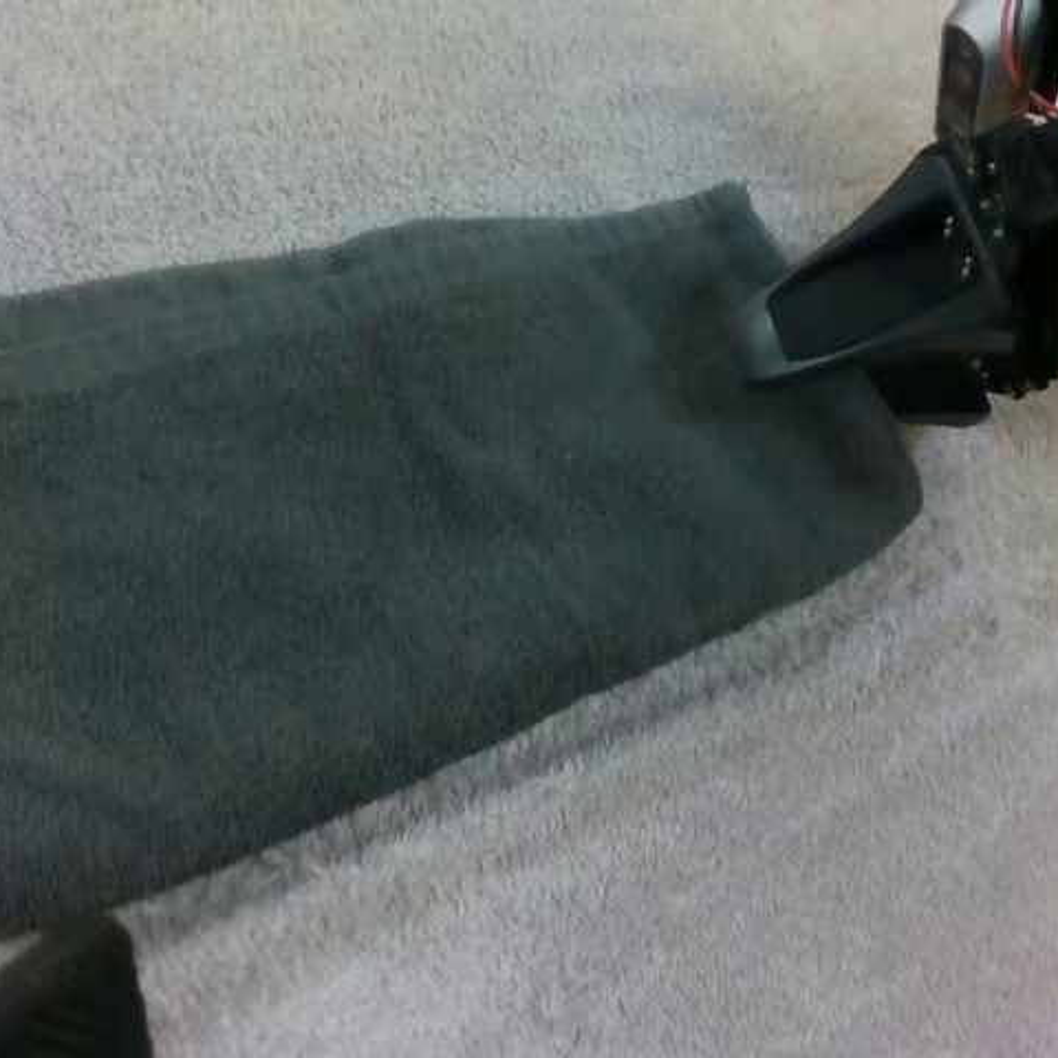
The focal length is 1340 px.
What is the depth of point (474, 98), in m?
0.392
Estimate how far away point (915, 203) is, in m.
0.330
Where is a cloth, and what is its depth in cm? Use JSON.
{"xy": [232, 549], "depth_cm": 30.3}
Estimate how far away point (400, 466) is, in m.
0.332
